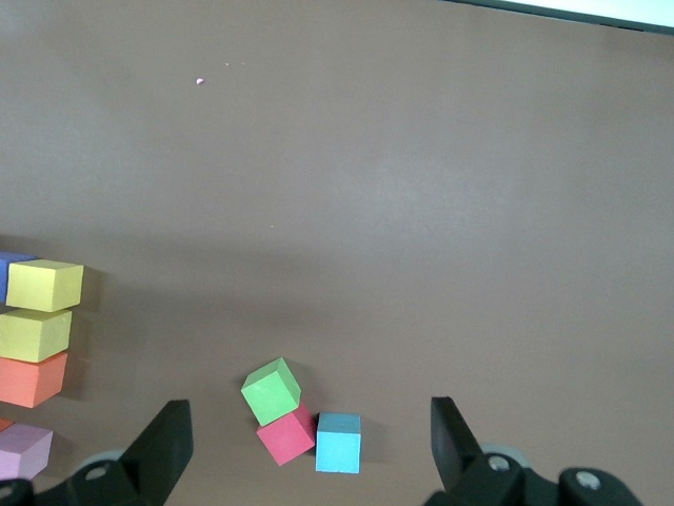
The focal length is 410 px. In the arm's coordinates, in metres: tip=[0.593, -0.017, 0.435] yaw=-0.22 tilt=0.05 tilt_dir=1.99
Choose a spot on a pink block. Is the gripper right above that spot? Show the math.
Pink block: at (289, 436)
Where the gripper would land: (339, 273)
Gap right in the picture ~ -0.070 m
Gap up in the picture ~ -0.222 m
Picture right, in the arm's axes = (cos(yaw), sin(yaw)) = (cos(-0.22), sin(-0.22)) = (0.976, -0.218)
Picture up, in the arm's axes = (-sin(yaw), cos(yaw)) = (0.218, 0.976)
Move = gap right * picture right + gap up * picture up = -0.070 * (0.976, -0.218) + (-0.222) * (0.218, 0.976) = (-0.117, -0.201) m
New position = tip + move = (0.593, -0.017) + (-0.117, -0.201) = (0.476, -0.218) m
Length of the move = sqrt((-0.117)**2 + (-0.201)**2) = 0.233 m
Lined up (within 0.02 m)? 0.233 >= 0.02, so no
